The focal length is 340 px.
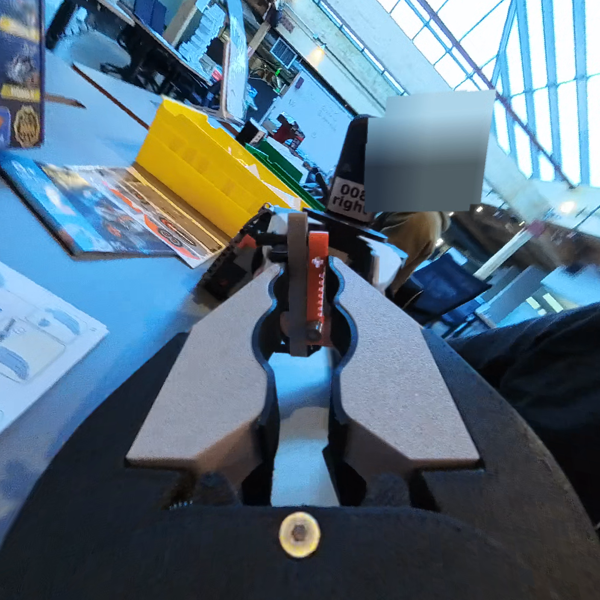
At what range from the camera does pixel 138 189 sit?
1.472ft

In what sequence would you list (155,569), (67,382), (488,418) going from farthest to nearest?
(67,382) → (488,418) → (155,569)

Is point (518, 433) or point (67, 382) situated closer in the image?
point (518, 433)

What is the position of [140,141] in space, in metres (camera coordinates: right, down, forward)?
(-0.277, -0.279, 0.612)

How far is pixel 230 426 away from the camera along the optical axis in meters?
0.071

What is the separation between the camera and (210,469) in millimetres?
65

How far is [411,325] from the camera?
0.096 m

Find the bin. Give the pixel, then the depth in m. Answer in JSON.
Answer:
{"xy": [206, 169], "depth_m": 0.515}

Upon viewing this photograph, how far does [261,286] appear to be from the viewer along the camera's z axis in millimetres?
115

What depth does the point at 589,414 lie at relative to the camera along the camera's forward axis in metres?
0.275

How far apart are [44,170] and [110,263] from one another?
4.81 inches

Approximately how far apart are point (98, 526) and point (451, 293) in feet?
5.321

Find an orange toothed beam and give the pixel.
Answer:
(318, 284)

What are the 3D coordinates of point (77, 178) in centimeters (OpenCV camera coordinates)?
(-22.7, -12.5, 36.1)

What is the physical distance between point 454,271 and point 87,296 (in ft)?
5.326

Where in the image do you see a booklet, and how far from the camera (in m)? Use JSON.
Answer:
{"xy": [99, 204], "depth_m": 0.351}

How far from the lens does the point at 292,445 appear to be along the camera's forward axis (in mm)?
285

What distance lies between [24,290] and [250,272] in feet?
0.616

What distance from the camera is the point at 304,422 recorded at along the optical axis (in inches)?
12.56
